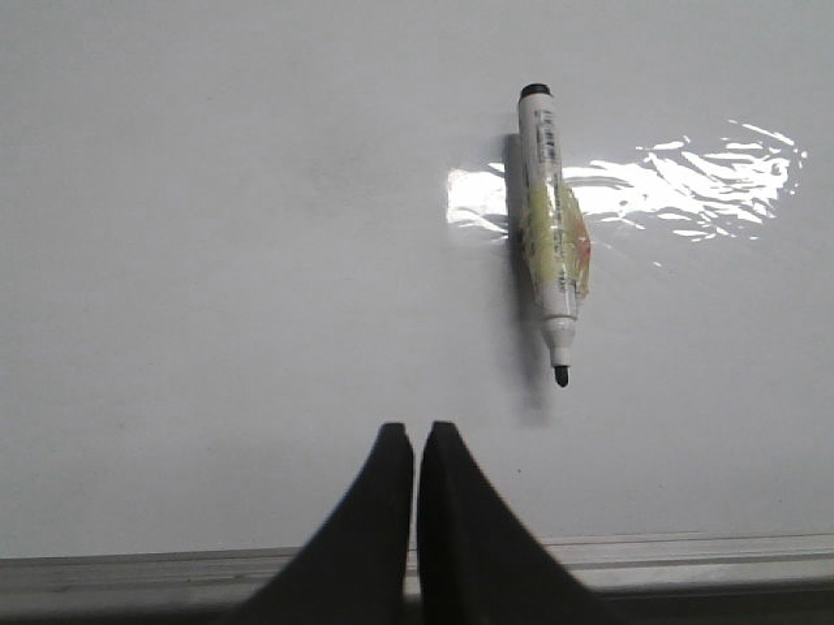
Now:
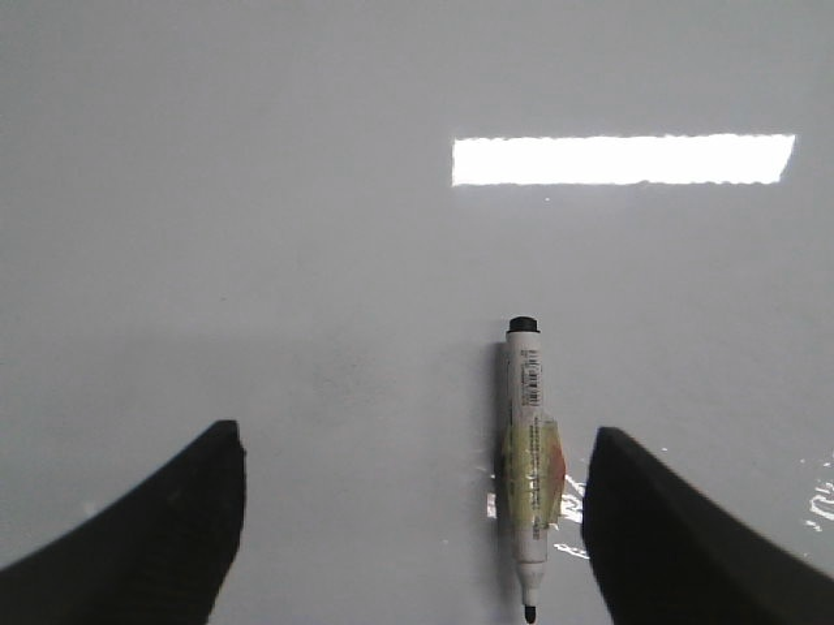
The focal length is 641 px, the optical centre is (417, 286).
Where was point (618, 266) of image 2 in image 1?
[631, 56]
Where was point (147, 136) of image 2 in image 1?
out of view
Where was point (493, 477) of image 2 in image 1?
[511, 260]
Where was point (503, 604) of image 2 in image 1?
[529, 388]
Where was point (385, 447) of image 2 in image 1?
[390, 236]
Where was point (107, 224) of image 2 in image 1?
[89, 33]
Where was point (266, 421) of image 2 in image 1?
[259, 213]
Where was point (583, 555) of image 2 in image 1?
[616, 337]
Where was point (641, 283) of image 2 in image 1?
[657, 71]
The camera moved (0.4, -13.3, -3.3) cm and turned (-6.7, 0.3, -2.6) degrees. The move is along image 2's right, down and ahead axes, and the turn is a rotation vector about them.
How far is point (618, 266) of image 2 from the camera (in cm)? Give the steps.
In image 1: (631, 56)
Lens distortion: small
Corrected for the turn = (631, 56) rotated by (6.7, -0.3, 2.6) degrees = (650, -22)
Parallax in y = -22 − 266 = -288 px
Pixels from centre = -22 − 286 = -308 px
Depth = (focal length × move down − pixels from centre × move ahead) / parallax = (641 × (-13.3) − (-308) × (-3.3)) / (-288) = (-8525.3 − 1016.4) / (-288) = -9541.7 / (-288) = 33.1 cm
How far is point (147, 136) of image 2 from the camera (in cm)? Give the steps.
In image 1: out of view, so can't triangulate
Estimated depth ≈ 34.0 cm
